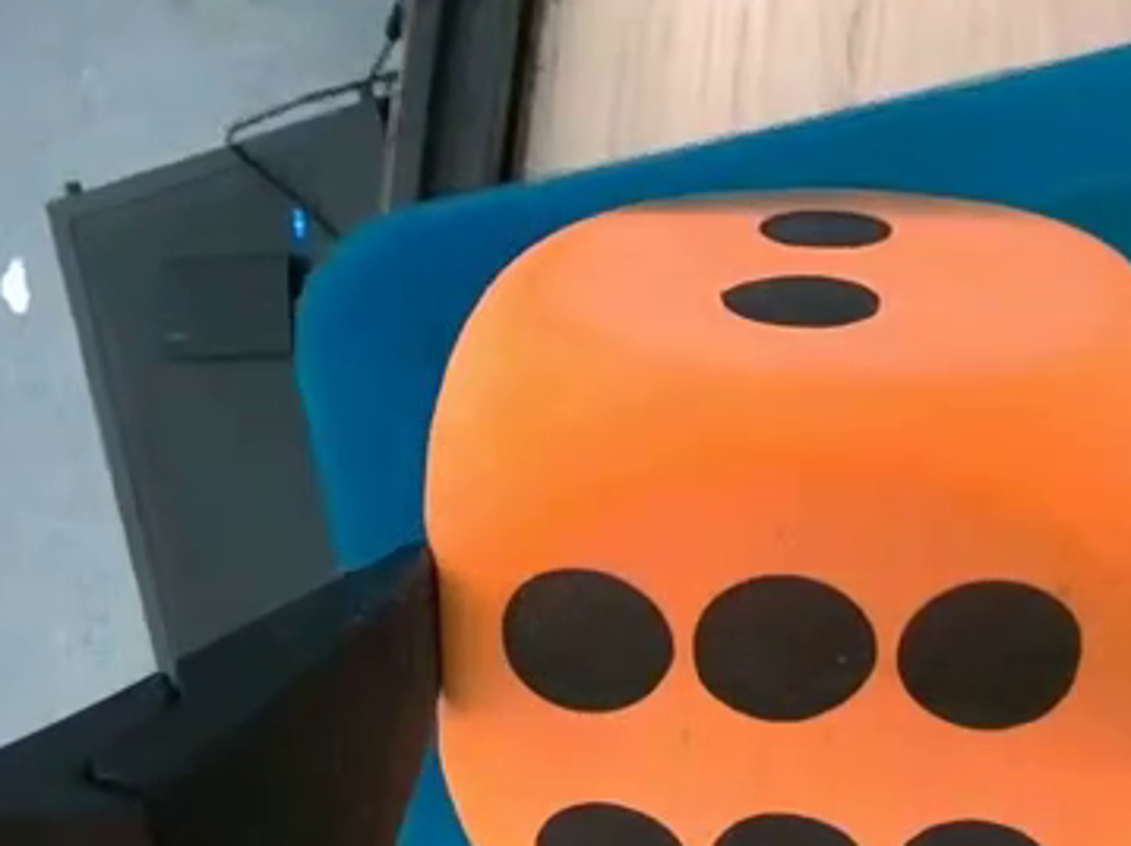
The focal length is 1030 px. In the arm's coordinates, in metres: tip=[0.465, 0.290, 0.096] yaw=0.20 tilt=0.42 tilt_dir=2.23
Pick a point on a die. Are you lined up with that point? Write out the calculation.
Die: at (819, 490)
Spot straight below the gripper: (800, 570)
Gap right in the picture ≈ 0.004 m
Gap up in the picture ≈ 0.009 m
Picture right, in the arm's axes = (cos(yaw), sin(yaw)) = (cos(0.20), sin(0.20)) = (0.980, 0.199)
Picture up, in the arm's axes = (-sin(yaw), cos(yaw)) = (-0.199, 0.980)
Move = gap right × picture right + gap up × picture up = 0.004 × (0.980, 0.199) + 0.009 × (-0.199, 0.980) = (0.002, 0.010) m
Goal = tip + move = (0.465, 0.290) + (0.002, 0.010) = (0.467, 0.300) m
Length of the move = √(0.002² + 0.010²) = 0.010 m
Lined up (within 0.02 m)? 0.010 < 0.02, so yes
